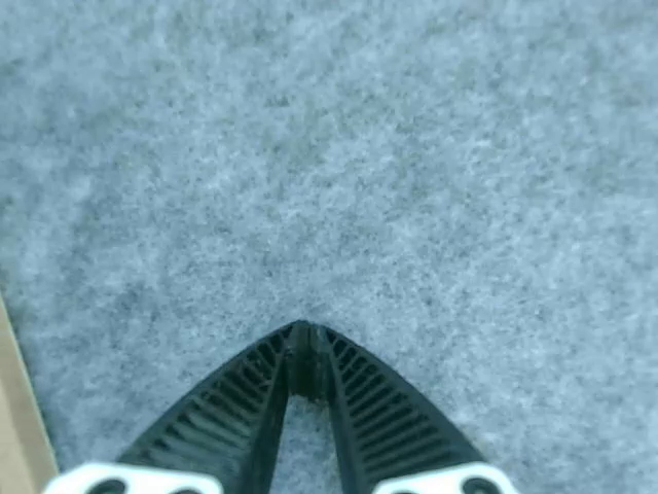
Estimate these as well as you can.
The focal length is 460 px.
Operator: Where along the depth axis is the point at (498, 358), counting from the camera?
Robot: about 11.5 cm
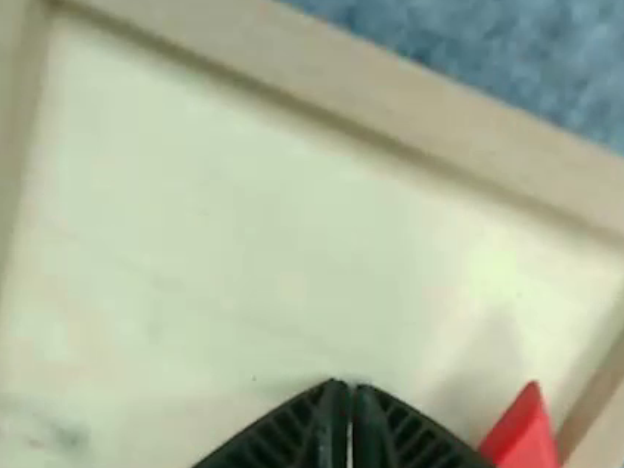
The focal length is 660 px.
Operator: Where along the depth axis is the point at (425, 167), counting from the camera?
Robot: about 10.2 cm
